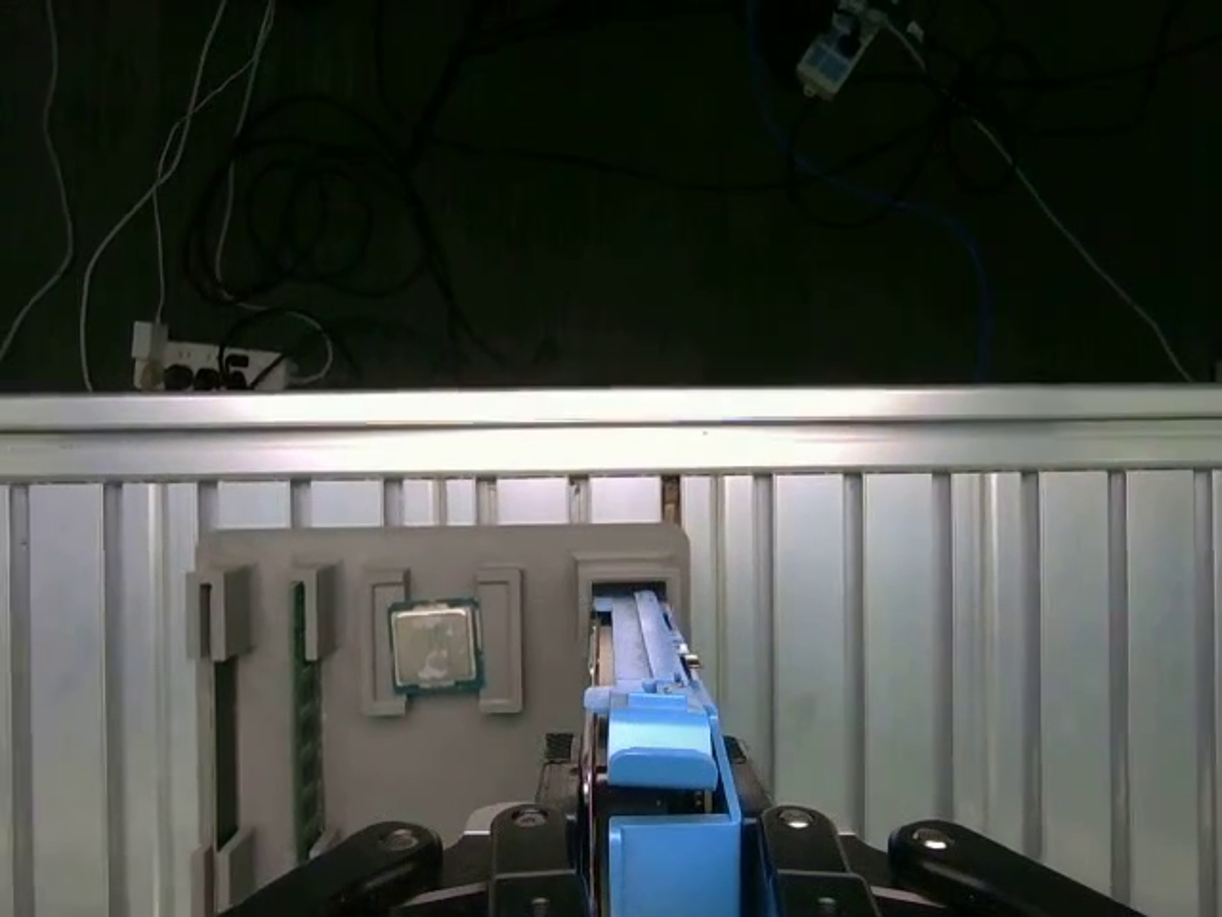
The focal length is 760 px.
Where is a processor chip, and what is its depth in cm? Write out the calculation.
Location: (434, 642)
Opposite edges: (390, 650), (480, 644)
Span in pixels = √((480 - 390)² + (650 - 644)²) = 90 px
Physical span ≈ 3.6 cm
Depth = focal length × physical span / span in pixels = 760 × 3.6 / 90 = 30.4 cm
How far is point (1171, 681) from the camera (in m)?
0.33
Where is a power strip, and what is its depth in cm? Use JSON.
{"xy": [203, 363], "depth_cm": 112.1}
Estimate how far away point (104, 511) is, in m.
0.32
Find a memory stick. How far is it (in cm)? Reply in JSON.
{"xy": [306, 705], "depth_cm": 29.9}
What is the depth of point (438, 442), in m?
0.32
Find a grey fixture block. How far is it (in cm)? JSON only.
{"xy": [344, 755], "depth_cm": 31.4}
